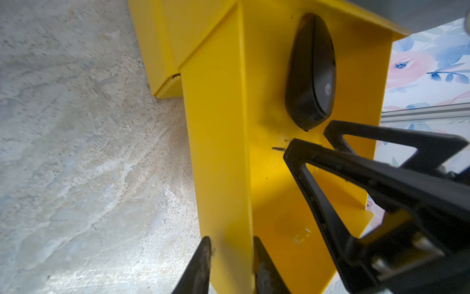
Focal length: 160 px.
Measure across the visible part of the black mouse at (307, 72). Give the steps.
Physical span ≈ 4.5 cm
Edge pixels: (289, 70), (335, 75)
Span in the image = √((335 - 289)² + (75 - 70)²) = 46 px
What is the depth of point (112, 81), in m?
0.143
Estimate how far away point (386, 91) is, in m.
0.520
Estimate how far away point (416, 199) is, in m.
0.064
